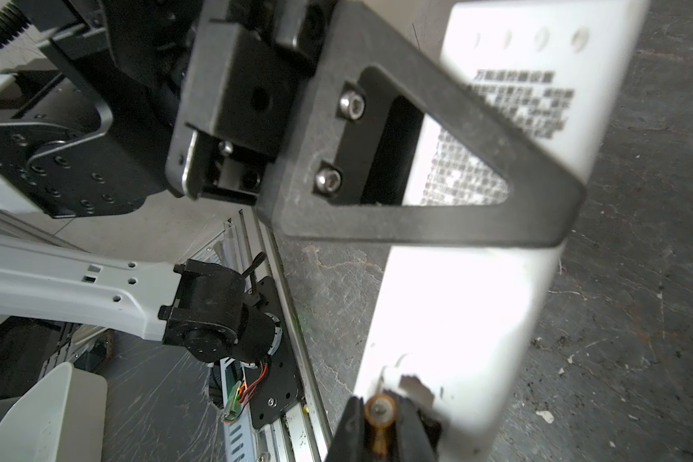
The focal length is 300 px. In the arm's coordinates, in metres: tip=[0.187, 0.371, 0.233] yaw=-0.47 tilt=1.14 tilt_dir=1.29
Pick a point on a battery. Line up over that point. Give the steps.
Battery: at (379, 410)
Spot straight below the gripper: (379, 411)
Error right in the picture ≈ 0.005 m
Error up in the picture ≈ -0.002 m
Picture right, in the arm's axes = (cos(yaw), sin(yaw)) = (cos(-0.47), sin(-0.47)) = (0.892, -0.453)
Picture up, in the arm's axes = (-sin(yaw), cos(yaw)) = (0.453, 0.892)
Move = error right * picture right + error up * picture up = 0.005 * (0.892, -0.453) + (-0.002) * (0.453, 0.892) = (0.004, -0.004) m
New position = tip + move = (0.187, 0.371) + (0.004, -0.004) = (0.191, 0.367) m
Length of the move = sqrt(0.004^2 + (-0.004)^2) = 0.006 m
Lined up to begin with (within 0.02 m)? 0.006 < 0.02, so yes
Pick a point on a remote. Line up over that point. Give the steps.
Remote: at (459, 319)
Spot straight below the gripper: (379, 411)
Error right in the picture ≈ 0.031 m
Error up in the picture ≈ 0.018 m
Picture right, in the arm's axes = (cos(yaw), sin(yaw)) = (cos(-0.47), sin(-0.47)) = (0.892, -0.453)
Picture up, in the arm's axes = (-sin(yaw), cos(yaw)) = (0.453, 0.892)
Move = error right * picture right + error up * picture up = 0.031 * (0.892, -0.453) + 0.018 * (0.453, 0.892) = (0.036, 0.002) m
New position = tip + move = (0.187, 0.371) + (0.036, 0.002) = (0.223, 0.373) m
Length of the move = sqrt(0.036^2 + 0.002^2) = 0.036 m
Lined up to begin with (within 0.02 m)? 0.036 >= 0.02, so no
